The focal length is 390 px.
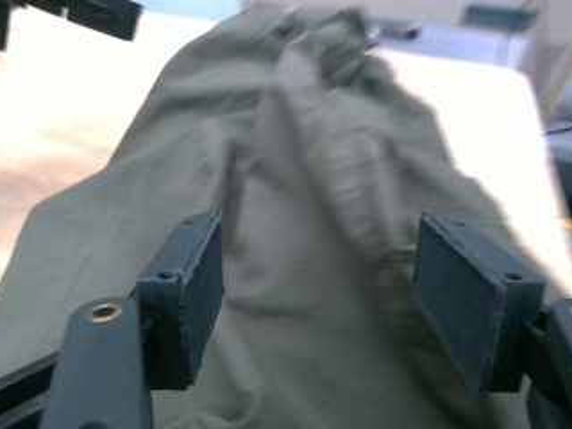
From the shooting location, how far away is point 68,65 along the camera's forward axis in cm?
42.2

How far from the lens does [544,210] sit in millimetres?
279

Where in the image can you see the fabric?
(310,179)

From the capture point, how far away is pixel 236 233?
0.23 m

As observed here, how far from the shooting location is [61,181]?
284mm

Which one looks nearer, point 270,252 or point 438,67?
point 270,252

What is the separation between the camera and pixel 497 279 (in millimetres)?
71

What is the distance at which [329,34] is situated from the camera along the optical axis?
0.32 metres

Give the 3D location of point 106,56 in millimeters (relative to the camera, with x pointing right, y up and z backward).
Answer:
(-205, 180, -440)

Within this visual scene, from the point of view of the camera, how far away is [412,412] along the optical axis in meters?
0.17

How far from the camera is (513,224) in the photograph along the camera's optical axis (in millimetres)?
268

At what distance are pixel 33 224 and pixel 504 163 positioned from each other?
1.141ft

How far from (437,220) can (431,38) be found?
7.653 feet

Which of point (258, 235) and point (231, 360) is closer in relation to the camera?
point (231, 360)

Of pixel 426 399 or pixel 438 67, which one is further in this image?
pixel 438 67

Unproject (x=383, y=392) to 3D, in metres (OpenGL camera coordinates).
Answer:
(0.044, -0.081, -0.176)

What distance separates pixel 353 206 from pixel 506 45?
234.1 centimetres

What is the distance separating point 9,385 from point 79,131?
317mm
